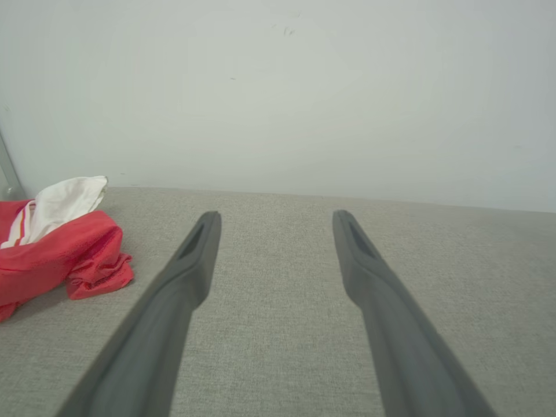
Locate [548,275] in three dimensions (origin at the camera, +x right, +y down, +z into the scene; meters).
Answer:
(0.320, 0.080, 0.315)

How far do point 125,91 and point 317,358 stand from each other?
0.63m

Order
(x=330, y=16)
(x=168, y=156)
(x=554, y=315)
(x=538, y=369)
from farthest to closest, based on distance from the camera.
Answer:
(x=168, y=156)
(x=330, y=16)
(x=554, y=315)
(x=538, y=369)

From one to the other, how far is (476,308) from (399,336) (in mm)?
279

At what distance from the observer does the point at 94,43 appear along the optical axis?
55.2 centimetres

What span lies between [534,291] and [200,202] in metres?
0.44

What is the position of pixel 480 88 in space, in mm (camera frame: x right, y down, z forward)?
(427, -254, 565)

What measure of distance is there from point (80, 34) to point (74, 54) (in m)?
0.04

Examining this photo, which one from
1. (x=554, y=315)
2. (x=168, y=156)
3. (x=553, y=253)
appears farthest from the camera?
(x=168, y=156)

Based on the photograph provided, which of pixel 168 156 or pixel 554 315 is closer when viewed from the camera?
pixel 554 315

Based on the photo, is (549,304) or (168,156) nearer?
(549,304)

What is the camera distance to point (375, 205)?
46.6 centimetres

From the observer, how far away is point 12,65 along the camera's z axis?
57.5 cm

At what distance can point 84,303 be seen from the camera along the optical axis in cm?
26.0

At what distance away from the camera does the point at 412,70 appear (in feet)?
1.82

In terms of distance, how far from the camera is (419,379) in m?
0.05

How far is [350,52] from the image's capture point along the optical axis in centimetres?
54.6

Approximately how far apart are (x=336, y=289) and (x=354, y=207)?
19.5 cm

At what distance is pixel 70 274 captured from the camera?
26.0 centimetres

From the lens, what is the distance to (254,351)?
22.7cm

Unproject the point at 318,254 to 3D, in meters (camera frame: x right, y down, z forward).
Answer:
(0.047, 0.053, 0.332)

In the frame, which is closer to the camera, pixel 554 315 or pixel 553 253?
pixel 554 315

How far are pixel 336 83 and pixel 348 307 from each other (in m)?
0.47
